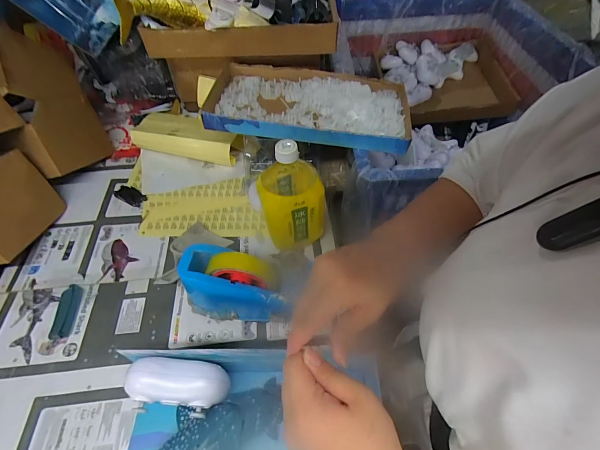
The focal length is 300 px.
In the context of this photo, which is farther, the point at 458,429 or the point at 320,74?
the point at 320,74

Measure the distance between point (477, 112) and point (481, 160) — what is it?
75.6 cm

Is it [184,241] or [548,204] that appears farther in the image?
[184,241]

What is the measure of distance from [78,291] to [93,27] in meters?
0.50

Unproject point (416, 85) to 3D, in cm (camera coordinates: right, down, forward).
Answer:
(39.1, -46.8, 101.7)

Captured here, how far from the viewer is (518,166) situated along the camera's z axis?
0.23 metres

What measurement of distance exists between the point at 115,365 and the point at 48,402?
90 millimetres

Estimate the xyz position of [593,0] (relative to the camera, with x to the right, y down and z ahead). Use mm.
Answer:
(554, -423, 572)

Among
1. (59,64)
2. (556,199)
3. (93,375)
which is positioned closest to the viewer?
(556,199)

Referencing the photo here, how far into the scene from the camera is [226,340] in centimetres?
44.5

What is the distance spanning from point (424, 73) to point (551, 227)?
1.02 meters

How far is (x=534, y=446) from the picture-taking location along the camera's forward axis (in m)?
0.14

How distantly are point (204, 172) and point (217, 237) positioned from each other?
0.18 metres

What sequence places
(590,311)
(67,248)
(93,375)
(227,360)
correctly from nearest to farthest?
(590,311) < (227,360) < (93,375) < (67,248)

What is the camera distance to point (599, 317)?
0.14 metres

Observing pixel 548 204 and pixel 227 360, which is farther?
pixel 227 360

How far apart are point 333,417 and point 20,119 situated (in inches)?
26.89

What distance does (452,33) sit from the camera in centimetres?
109.4

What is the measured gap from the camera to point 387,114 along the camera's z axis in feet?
1.86

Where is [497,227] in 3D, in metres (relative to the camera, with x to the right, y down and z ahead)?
(0.137, 0.001, 0.211)

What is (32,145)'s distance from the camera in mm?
551

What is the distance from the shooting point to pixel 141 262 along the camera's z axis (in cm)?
53.2

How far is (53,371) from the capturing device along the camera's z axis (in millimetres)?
431
